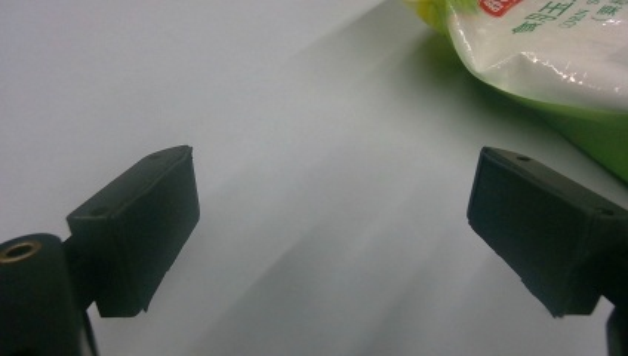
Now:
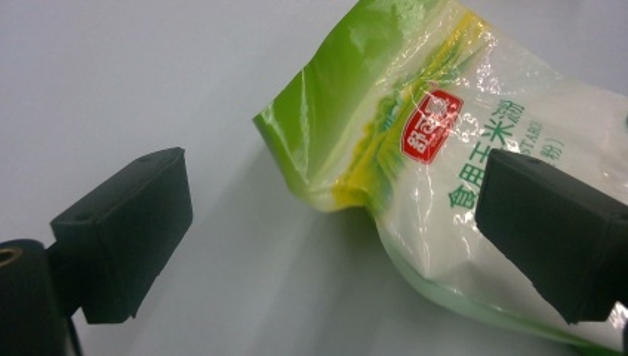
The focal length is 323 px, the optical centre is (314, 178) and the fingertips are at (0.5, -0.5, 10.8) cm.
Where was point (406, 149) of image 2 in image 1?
[482, 6]
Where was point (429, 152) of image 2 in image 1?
[502, 11]
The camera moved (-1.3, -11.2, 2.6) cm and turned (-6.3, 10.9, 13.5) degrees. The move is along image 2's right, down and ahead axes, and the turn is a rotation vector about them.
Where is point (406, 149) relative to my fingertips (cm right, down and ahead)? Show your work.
Same point in image 1: (482, 6)
Lens distortion: small
With the camera's turn undone = (482, 6) rotated by (6.3, -10.9, -13.5) degrees = (372, -57)
Shift in y = -57 − 149 = -206 px
Pixels from centre = -57 − 178 = -235 px
Depth = (focal length × move down − pixels from centre × move ahead) / shift = (323 × (-11.2) − (-235) × 2.6) / (-206) = (-3617.6 − (-611)) / (-206) = -3006.6 / (-206) = 14.6 cm
Right of the camera = (x − centre x) × depth / focal length = (406 − 314) × 14.6 / 323 = 4.2 cm
Down from the camera = (y − centre y) × depth / focal length = (149 − 178) × 14.6 / 323 = -1.3 cm
From the fingertips = (right, down, depth) − fingertips = (4.2, -1.3, 14.6) − (0.5, -0.5, 10.8) = (3.7, -0.8, 3.8) cm
Between the fingers? no
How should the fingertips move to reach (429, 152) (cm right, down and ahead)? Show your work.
Same point in image 1: (502, 11)
Lens distortion: small
With the camera's turn undone = (502, 11) rotated by (6.3, -10.9, -13.5) degrees = (391, -54)
Shift in y = -54 − 152 = -206 px
Pixels from centre = -54 − 178 = -232 px
Depth = (focal length × move down − pixels from centre × move ahead) / shift = (323 × (-11.2) − (-232) × 2.6) / (-206) = (-3617.6 − (-603.2)) / (-206) = -3014.4 / (-206) = 14.6 cm
Right of the camera = (x − centre x) × depth / focal length = (429 − 314) × 14.6 / 323 = 5.2 cm
Down from the camera = (y − centre y) × depth / focal length = (152 − 178) × 14.6 / 323 = -1.2 cm
From the fingertips = (right, down, depth) − fingertips = (5.2, -1.2, 14.6) − (0.5, -0.5, 10.8) = (4.7, -0.7, 3.8) cm
Between the fingers? no
